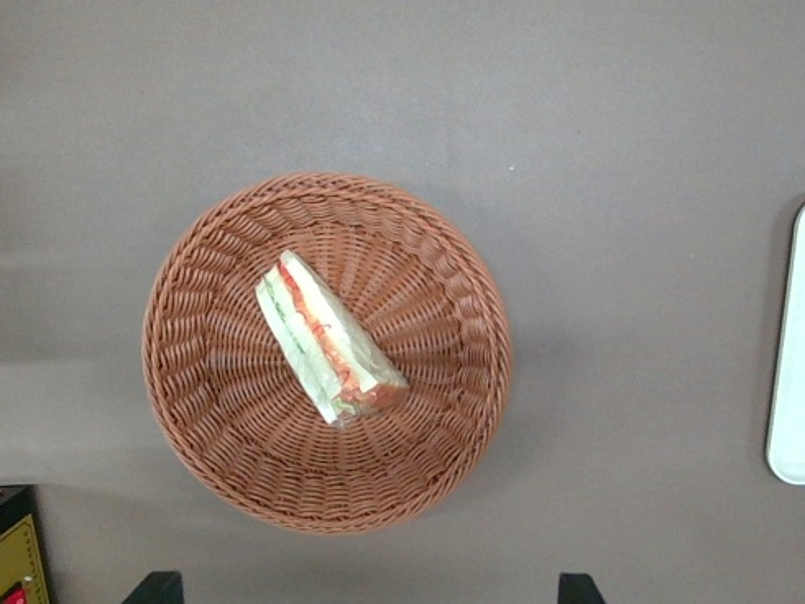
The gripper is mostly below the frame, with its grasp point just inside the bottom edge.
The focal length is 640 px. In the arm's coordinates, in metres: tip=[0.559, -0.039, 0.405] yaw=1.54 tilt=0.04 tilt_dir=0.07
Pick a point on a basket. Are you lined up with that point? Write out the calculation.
Basket: pixel (239, 419)
Where the gripper would land: (404, 349)
Error right in the image ≈ -0.146 m
Error up in the image ≈ -0.062 m
Image right, in the arm's axes = (cos(yaw), sin(yaw)) = (cos(1.54), sin(1.54)) = (0.031, 1.000)
Image up, in the arm's axes = (-sin(yaw), cos(yaw)) = (-1.000, 0.031)
Move = error right × image right + error up × image up = -0.146 × (0.031, 1.000) + (-0.062) × (-1.000, 0.031) = (0.057, -0.148) m
New position = tip + move = (0.559, -0.039) + (0.057, -0.148) = (0.616, -0.187) m
Length of the move = √(0.057² + (-0.148)²) = 0.159 m
Lined up (within 0.02 m)? 0.159 ≥ 0.02, so no
